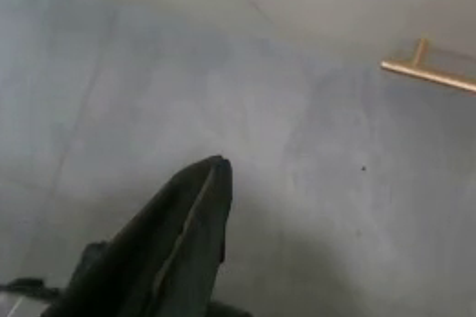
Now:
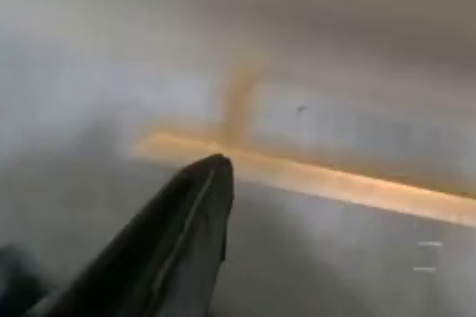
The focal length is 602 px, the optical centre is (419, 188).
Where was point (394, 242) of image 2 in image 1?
[435, 297]
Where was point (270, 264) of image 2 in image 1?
[319, 307]
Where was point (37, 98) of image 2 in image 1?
[146, 141]
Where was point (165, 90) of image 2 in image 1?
[251, 143]
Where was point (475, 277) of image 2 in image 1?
out of view
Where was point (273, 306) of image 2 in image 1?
out of view
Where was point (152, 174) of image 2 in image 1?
hidden
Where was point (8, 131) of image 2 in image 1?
[118, 167]
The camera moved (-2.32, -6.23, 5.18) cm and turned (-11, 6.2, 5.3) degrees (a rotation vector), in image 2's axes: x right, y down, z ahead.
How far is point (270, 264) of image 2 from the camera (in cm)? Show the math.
In image 1: (319, 307)
Lens distortion: small
Without the rotation = (319, 307) rotated by (11, -6.2, -5.3) degrees = (260, 203)
Shift in y = 203 − 264 = -61 px
Pixels from centre = 203 − 188 = 15 px
Depth = (focal length × move down − pixels from centre × move ahead) ÷ shift = (602 × (-6.23) − 15 × 5.18) ÷ (-61) = (-3750.46 − 77.7) ÷ (-61) = -3828.16 ÷ (-61) = 62.8 cm
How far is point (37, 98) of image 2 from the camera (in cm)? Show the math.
In image 1: (146, 141)
Lens distortion: small
Without the rotation = (146, 141) rotated by (11, -6.2, -5.3) degrees = (44, 47)
Shift in y = 47 − 98 = -51 px
Pixels from centre = 47 − 188 = -141 px
Depth = (focal length × move down − pixels from centre × move ahead) ÷ shift = (602 × (-6.23) − (-141) × 5.18) ÷ (-51) = (-3750.46 − (-730.38)) ÷ (-51) = -3020.08 ÷ (-51) = 59.2 cm
